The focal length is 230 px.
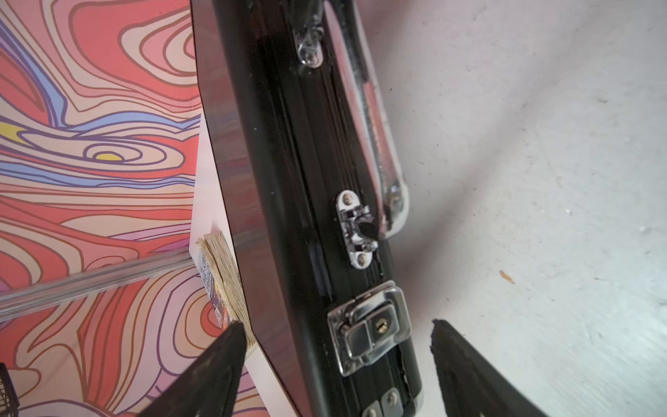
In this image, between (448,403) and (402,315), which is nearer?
(448,403)

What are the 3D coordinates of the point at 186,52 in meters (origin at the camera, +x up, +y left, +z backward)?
(0.246, 0.255, -0.401)

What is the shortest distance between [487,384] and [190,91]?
1.790 feet

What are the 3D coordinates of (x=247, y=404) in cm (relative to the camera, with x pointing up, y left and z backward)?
(-36.6, 17.1, -45.6)

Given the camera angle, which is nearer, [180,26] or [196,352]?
[180,26]

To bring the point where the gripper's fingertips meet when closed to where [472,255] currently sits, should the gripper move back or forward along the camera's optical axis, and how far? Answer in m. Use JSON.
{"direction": "forward", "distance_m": 0.064}

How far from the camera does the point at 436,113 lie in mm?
162

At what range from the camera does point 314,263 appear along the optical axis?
0.330ft

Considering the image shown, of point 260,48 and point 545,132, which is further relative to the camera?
point 545,132

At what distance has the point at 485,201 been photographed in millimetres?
151

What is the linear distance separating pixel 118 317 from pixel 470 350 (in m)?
0.663

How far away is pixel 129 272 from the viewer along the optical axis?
21.32 inches

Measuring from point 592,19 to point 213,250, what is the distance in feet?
1.561

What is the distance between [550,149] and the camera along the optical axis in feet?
0.417

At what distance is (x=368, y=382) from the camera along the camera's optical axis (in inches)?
4.09

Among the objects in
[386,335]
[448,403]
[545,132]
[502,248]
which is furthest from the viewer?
[502,248]

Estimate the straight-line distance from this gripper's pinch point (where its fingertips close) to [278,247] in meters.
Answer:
0.042

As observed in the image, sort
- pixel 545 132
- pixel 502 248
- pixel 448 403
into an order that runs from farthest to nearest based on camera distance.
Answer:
pixel 502 248
pixel 545 132
pixel 448 403

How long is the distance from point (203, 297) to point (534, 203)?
26.25 inches

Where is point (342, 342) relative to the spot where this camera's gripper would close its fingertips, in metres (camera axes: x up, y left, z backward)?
(-0.002, -0.003, 0.000)

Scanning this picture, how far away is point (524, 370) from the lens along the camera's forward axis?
0.149m

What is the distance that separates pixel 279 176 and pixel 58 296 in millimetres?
657

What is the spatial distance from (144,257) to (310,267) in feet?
2.176

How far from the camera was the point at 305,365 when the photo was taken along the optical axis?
10.0cm

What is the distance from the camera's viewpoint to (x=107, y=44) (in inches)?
13.37

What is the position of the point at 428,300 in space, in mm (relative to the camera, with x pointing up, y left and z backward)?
(-70, -75, -185)

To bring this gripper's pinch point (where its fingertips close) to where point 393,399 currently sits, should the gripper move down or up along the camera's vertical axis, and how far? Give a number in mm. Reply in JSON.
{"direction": "down", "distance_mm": 33}
